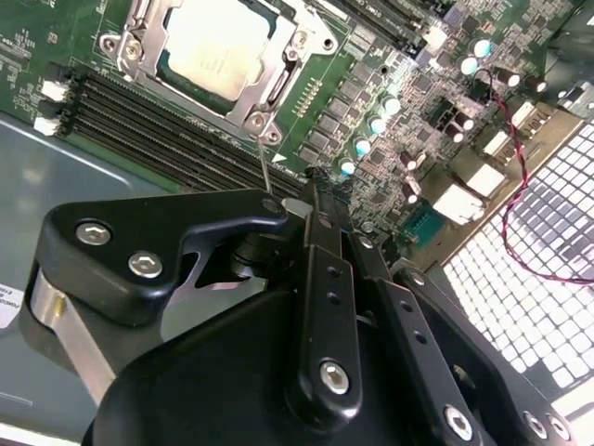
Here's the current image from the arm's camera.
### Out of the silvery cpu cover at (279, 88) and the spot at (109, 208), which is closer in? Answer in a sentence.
That would be the spot at (109, 208).

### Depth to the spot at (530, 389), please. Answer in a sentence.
I'd estimate 8.6 centimeters.

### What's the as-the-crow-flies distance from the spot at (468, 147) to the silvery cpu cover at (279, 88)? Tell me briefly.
~11.0 centimeters

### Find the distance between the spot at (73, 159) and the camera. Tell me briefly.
Close to 20.4 centimeters.

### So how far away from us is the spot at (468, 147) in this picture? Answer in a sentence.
The camera is 20.6 centimeters from the spot at (468, 147).

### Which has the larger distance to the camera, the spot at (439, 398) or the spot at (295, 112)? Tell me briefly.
The spot at (295, 112), I'd say.

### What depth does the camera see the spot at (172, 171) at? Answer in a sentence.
The depth is 21.7 centimeters.

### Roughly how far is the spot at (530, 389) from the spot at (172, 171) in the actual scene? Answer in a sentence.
The distance is about 19.5 centimeters.

